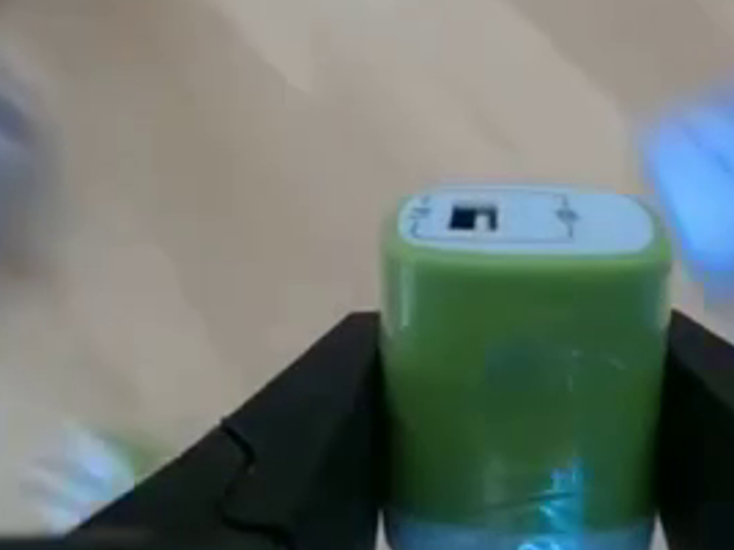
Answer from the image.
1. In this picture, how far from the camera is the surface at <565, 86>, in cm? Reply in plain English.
Estimated at 34 cm.
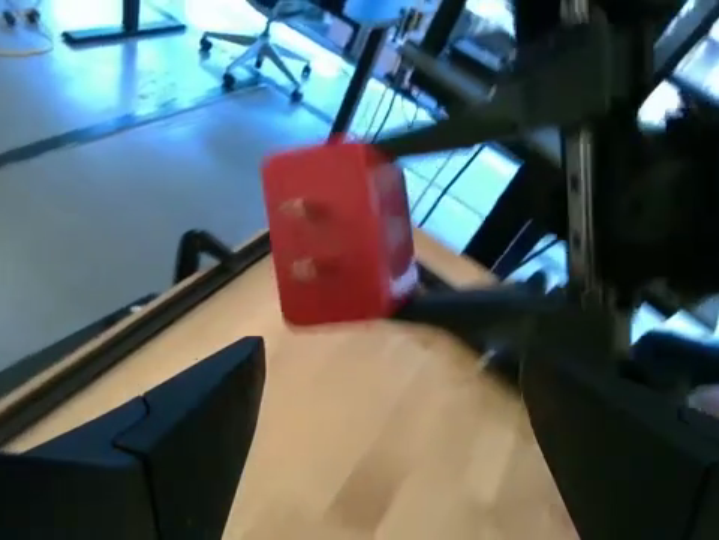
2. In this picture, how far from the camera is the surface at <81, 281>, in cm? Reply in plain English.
Estimated at 147 cm.
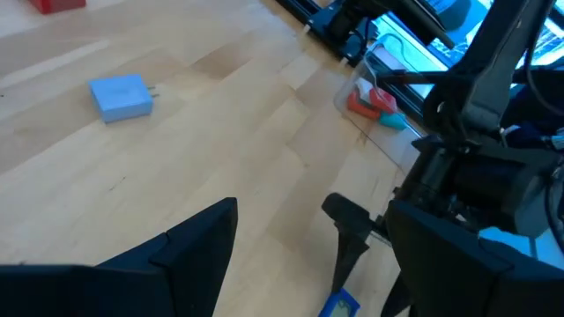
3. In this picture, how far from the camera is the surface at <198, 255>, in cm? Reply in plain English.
Estimated at 7 cm.
